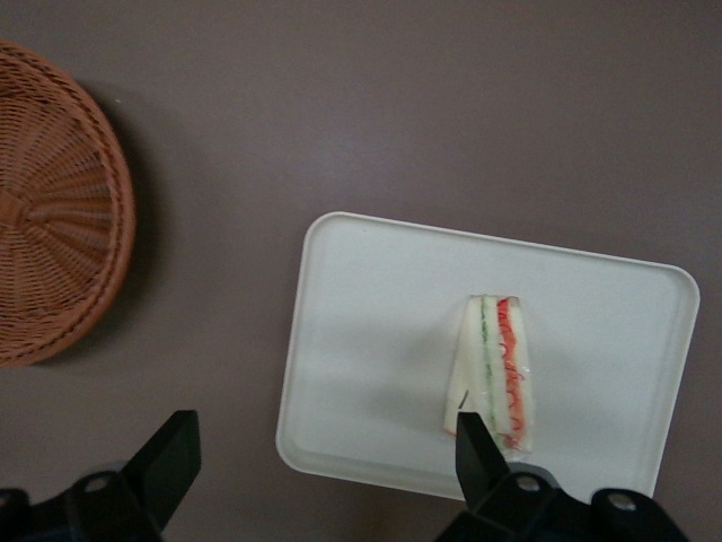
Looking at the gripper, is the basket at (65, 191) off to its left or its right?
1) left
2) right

1) left

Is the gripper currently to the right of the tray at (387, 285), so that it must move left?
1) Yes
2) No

2) No

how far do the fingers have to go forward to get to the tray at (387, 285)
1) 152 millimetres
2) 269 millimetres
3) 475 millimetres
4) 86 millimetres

2) 269 millimetres

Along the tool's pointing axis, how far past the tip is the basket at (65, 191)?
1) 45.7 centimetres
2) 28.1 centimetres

2) 28.1 centimetres

